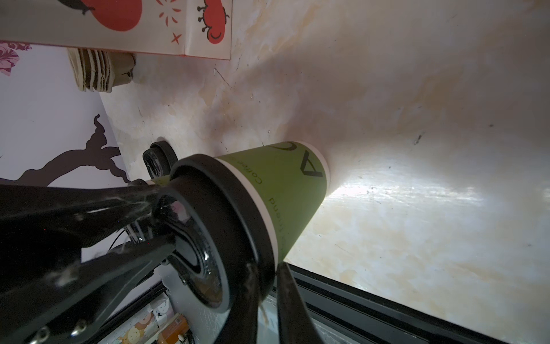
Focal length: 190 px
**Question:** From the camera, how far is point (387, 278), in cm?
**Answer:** 16.6 centimeters

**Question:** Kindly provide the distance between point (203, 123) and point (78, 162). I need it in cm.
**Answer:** 60.6 centimeters

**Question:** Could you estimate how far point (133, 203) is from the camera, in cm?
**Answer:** 12.3 centimeters

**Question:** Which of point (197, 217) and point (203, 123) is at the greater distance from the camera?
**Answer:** Point (203, 123)

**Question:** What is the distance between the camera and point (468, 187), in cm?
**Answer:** 11.7 centimeters

